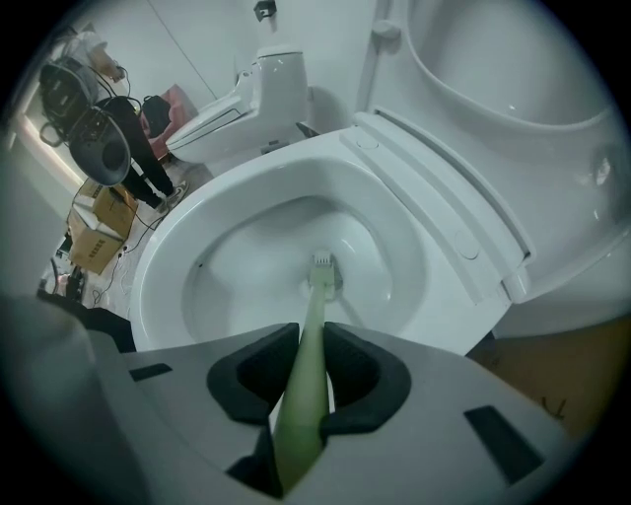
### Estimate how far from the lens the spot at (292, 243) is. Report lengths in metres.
0.353 m

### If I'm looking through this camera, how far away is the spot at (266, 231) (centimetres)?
32.3 cm

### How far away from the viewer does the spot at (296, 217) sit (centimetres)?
32.4 cm

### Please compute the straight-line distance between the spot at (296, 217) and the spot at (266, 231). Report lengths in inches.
2.9 in

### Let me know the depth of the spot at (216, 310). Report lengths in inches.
10.9 in

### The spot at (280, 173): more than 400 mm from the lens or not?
Nope

